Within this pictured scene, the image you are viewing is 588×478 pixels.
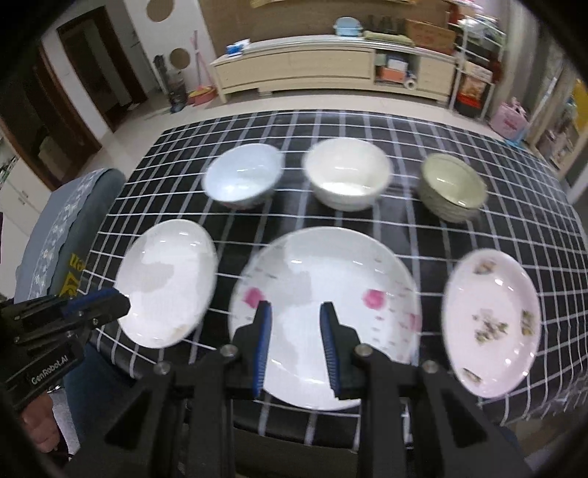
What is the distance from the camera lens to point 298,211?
30.9cm

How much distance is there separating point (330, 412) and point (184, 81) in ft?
7.777

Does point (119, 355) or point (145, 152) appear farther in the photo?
point (145, 152)

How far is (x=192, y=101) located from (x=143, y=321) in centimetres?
209.4

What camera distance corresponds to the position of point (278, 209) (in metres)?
0.316

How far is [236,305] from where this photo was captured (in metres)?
0.223

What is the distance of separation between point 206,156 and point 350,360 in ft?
1.490

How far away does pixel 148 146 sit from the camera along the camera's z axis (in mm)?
1372

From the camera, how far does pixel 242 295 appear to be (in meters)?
0.230

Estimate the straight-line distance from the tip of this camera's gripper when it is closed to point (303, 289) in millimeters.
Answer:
120

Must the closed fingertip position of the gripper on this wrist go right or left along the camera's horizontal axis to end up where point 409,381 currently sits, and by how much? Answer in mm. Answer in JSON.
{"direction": "right", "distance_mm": 38}

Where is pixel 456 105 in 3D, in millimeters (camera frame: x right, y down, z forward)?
(1214, -1080, 1090)

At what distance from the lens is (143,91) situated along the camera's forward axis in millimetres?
2110

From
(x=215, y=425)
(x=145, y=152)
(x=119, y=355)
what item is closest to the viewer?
(x=215, y=425)

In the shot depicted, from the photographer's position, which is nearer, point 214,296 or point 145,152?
point 214,296

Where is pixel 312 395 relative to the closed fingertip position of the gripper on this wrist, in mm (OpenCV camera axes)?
(16, 100, 49)

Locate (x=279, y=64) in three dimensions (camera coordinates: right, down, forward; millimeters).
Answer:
(-107, -1270, 1149)

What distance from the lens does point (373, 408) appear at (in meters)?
0.047

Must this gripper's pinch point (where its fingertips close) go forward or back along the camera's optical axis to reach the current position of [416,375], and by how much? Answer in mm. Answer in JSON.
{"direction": "back", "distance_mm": 68}

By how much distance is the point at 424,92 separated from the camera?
1127mm

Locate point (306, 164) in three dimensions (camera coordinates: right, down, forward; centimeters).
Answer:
(1.5, -10.8, 27.1)

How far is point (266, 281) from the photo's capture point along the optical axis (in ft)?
0.816

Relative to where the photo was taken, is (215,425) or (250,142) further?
(250,142)

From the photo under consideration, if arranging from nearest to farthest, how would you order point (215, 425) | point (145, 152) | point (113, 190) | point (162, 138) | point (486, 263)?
point (215, 425), point (486, 263), point (162, 138), point (113, 190), point (145, 152)

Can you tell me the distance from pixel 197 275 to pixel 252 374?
22.9 centimetres

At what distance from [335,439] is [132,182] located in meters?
0.622

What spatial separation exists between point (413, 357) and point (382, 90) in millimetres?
1695
